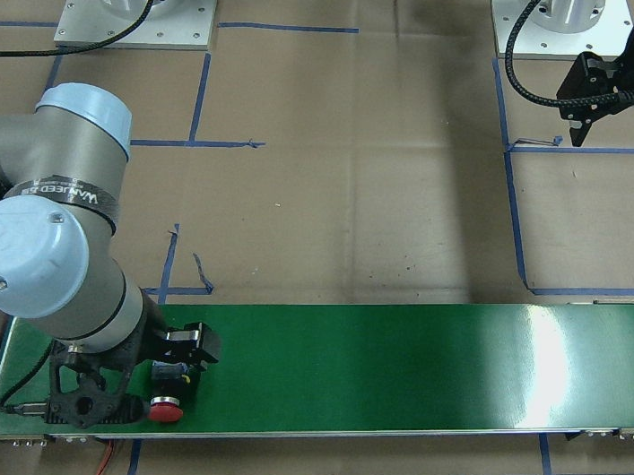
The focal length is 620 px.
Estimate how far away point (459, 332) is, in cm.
76.5
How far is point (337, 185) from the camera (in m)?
0.939
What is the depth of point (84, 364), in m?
0.525
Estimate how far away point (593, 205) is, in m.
0.943
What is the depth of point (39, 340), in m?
0.733
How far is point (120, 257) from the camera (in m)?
0.865
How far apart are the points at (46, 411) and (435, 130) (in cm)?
65.5
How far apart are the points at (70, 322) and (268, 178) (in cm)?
48.8
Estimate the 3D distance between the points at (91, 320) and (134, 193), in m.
0.462
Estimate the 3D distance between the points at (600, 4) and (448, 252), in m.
0.537
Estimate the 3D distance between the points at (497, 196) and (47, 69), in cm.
76.4
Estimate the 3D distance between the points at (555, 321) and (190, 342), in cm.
42.9
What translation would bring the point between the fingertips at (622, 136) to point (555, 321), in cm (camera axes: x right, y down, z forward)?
-2.2, 21.2, 17.3
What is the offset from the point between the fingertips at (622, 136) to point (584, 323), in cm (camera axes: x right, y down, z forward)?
1.4, 21.4, 17.4
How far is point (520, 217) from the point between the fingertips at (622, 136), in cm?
34.3
